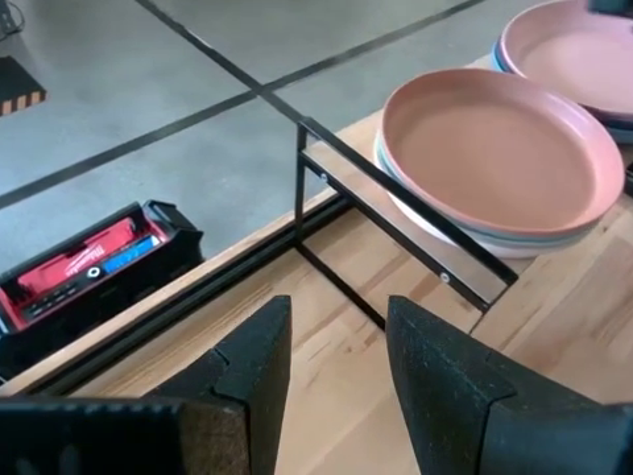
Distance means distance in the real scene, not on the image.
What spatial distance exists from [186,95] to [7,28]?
126.8cm

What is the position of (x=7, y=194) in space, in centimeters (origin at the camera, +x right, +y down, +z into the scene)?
(-123.2, -17.1, 165.5)

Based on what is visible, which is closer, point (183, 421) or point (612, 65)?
point (183, 421)

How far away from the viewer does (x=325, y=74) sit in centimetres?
244.2

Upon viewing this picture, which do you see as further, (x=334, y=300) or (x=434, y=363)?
(x=334, y=300)

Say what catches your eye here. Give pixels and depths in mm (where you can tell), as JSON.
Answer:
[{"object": "peach plate", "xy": [501, 152], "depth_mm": 363}, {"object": "pink plate", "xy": [580, 54], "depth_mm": 454}, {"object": "shelf", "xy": [238, 310]}]

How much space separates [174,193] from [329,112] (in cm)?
91.6

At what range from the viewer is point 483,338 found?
44.2cm

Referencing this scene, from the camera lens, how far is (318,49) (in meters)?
2.627

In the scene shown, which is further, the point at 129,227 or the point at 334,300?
the point at 129,227

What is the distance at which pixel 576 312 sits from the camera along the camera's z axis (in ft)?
1.550

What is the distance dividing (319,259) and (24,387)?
30.4 cm

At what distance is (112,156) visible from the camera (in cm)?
185.0

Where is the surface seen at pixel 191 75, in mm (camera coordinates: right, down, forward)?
(-684, -884, 2321)

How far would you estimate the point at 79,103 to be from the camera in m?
2.078

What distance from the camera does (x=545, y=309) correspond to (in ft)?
1.547

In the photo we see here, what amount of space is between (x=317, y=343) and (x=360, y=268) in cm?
10.6

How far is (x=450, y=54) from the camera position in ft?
8.912
